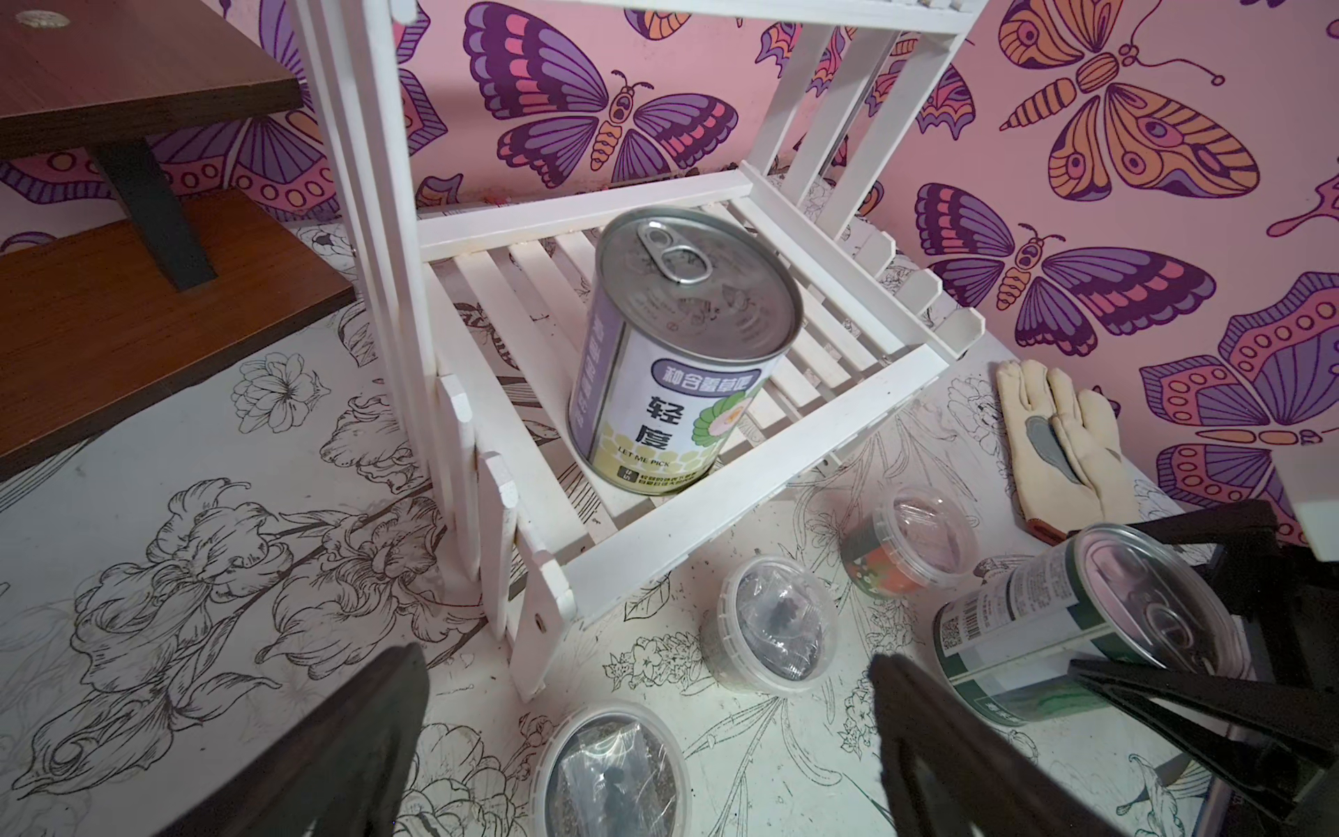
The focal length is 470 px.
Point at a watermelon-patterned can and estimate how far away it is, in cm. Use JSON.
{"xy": [694, 323], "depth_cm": 15.1}
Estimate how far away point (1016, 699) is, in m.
0.279
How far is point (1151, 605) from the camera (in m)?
0.233
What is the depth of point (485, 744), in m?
0.248
